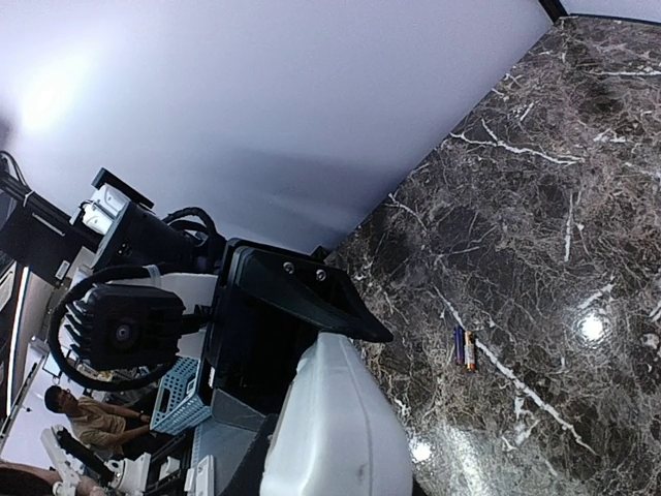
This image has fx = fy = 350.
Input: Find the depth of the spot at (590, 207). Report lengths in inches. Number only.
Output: 11.6
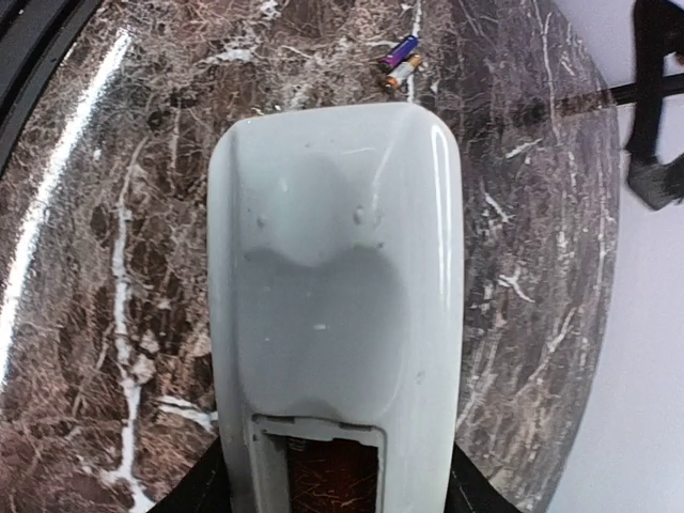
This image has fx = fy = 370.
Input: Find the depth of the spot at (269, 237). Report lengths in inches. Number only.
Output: 2.4
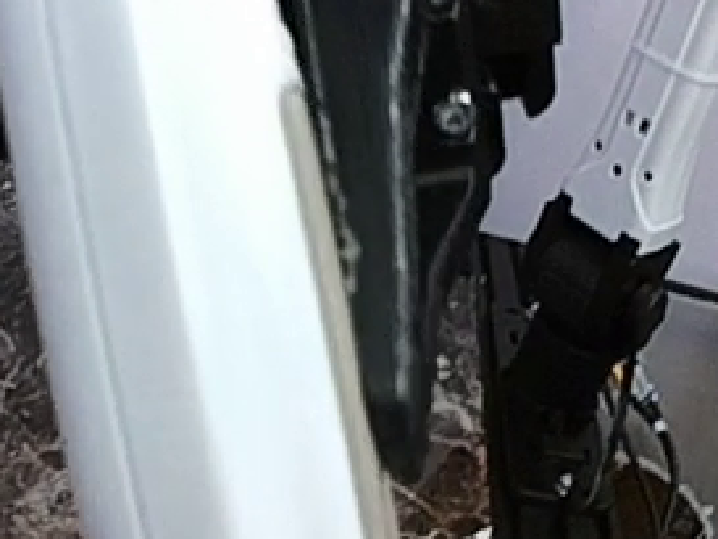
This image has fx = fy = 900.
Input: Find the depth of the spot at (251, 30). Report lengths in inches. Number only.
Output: 2.9
